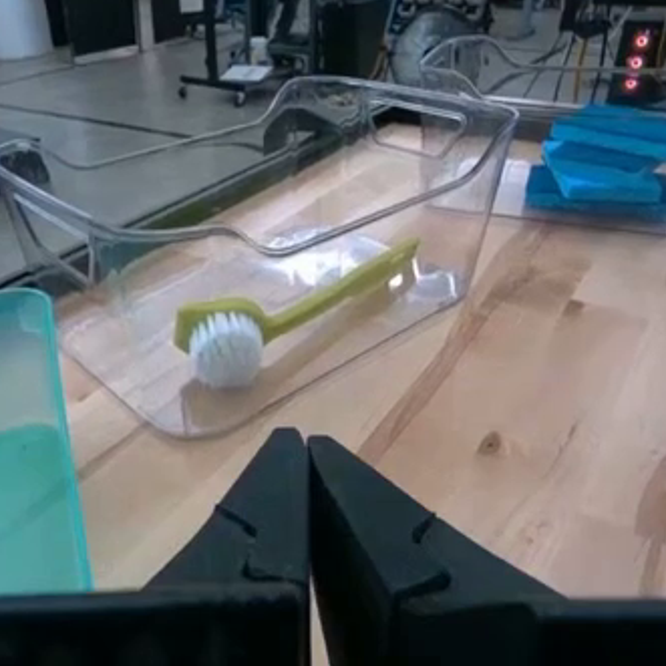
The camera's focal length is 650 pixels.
Find the depth of the yellow-green brush located at [298, 310]. A rough figure will do.
=> 35 cm from the camera.
